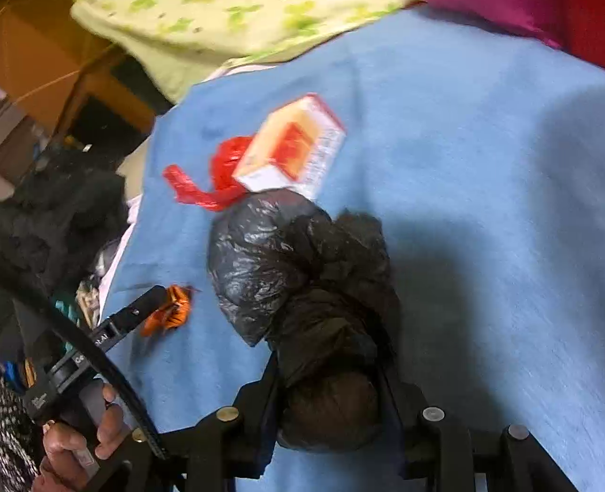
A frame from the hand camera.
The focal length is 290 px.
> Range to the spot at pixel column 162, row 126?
I'd say 23.3 inches.
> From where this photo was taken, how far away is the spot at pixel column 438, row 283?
Estimated at 4.9 inches.
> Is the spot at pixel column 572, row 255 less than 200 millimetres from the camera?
yes
